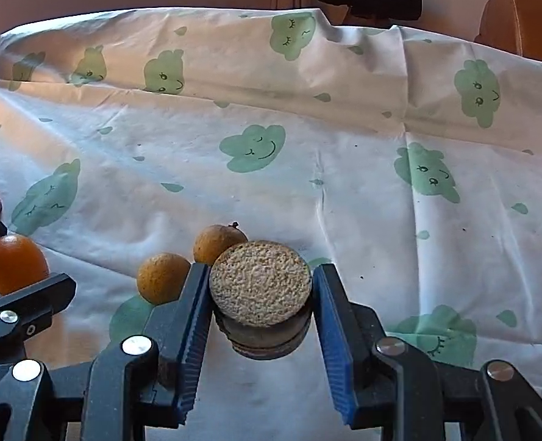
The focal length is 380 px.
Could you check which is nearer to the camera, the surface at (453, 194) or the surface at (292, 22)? The surface at (453, 194).
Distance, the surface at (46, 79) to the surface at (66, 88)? Roughly 4.1 cm.
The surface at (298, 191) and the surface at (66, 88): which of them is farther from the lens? The surface at (66, 88).
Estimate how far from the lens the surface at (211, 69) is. Roughly 31.0 cm.
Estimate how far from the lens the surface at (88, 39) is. Roughly 33.6 cm.
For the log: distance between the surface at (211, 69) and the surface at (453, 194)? Roughly 22.6 cm.
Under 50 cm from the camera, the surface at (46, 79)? Yep.
